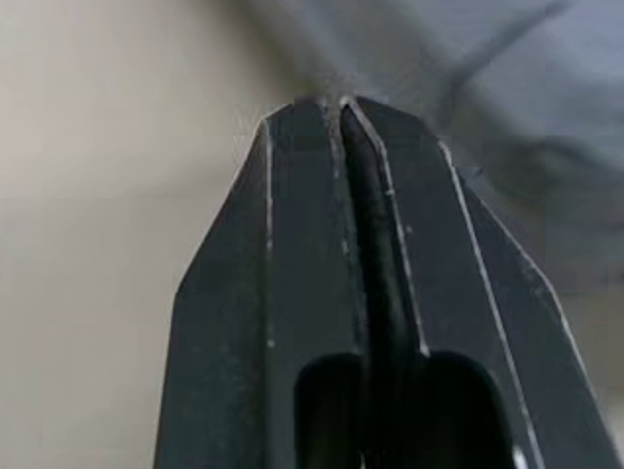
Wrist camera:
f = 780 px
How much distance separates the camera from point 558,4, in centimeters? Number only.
9.8
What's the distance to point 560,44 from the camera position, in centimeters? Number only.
9.4
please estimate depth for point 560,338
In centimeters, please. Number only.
6.2
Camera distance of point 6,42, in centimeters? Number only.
15.4
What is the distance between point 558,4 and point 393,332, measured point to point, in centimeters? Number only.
5.7
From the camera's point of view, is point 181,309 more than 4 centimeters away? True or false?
True
